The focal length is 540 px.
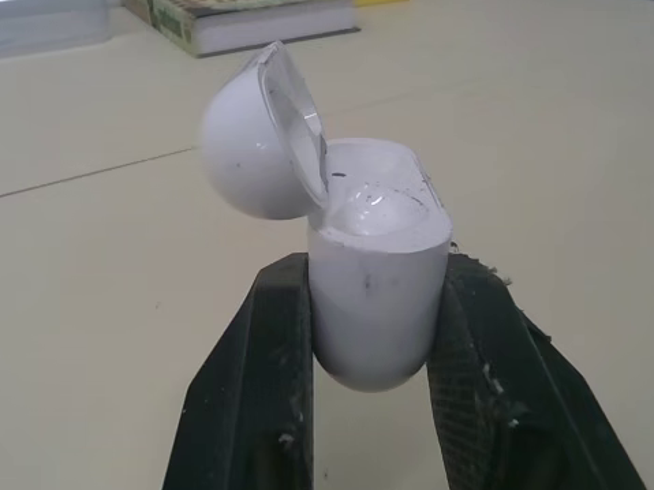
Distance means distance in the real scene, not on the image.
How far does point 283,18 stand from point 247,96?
0.404 m

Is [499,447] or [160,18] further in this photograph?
[160,18]

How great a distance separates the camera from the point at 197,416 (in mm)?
64

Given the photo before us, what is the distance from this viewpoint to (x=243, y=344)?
0.068m

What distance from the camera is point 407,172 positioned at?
85mm

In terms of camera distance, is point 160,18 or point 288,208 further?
point 160,18

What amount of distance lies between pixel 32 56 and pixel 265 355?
18.10 inches

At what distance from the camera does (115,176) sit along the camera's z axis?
26.8cm

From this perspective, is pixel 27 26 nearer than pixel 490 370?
No

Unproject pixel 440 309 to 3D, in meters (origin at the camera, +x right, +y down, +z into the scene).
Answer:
(0.017, 0.010, 0.081)

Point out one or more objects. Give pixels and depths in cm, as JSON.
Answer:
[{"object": "white earbud case", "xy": [369, 273], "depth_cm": 7.3}]

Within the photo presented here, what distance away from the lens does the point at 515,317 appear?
0.235ft

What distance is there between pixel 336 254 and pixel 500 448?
3.1 centimetres

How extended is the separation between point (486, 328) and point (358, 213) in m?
0.023

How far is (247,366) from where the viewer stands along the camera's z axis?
2.60 inches

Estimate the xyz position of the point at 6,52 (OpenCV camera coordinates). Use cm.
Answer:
(-25.8, -15.5, 41.9)

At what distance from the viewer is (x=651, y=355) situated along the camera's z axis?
0.174m

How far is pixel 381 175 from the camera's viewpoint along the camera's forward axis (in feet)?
0.275
